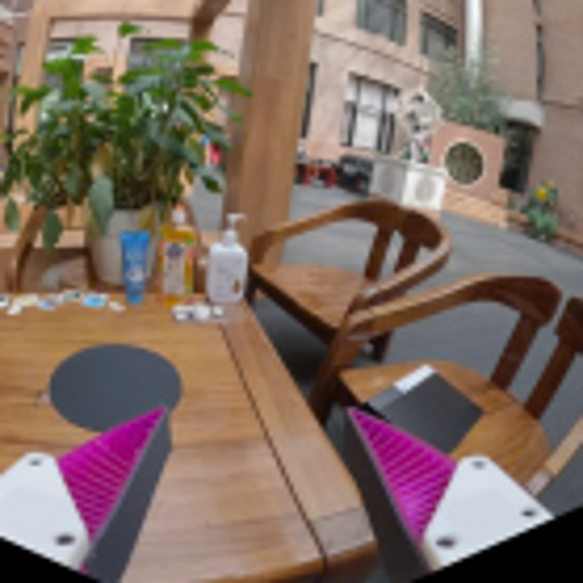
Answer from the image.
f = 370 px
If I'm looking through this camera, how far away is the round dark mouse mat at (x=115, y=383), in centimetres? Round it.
approx. 50 cm
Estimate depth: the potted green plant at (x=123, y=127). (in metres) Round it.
approx. 1.05 m
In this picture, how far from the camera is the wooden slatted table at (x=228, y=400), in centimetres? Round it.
approx. 53 cm
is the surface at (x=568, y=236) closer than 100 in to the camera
no
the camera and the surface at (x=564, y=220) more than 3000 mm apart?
yes
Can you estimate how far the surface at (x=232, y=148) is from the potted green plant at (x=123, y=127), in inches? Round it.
approx. 33 in
